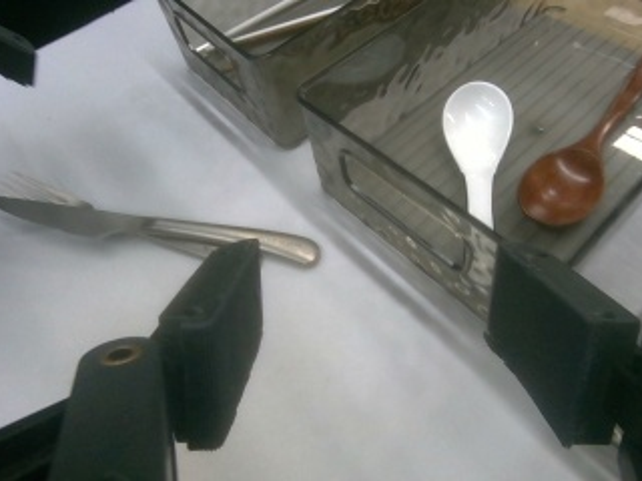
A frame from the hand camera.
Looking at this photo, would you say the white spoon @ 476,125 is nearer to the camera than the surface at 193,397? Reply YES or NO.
NO
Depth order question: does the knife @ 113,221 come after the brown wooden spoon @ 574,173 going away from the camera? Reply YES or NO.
YES
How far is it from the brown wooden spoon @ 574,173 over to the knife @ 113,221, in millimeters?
277 mm
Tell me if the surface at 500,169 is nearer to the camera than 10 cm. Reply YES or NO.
NO
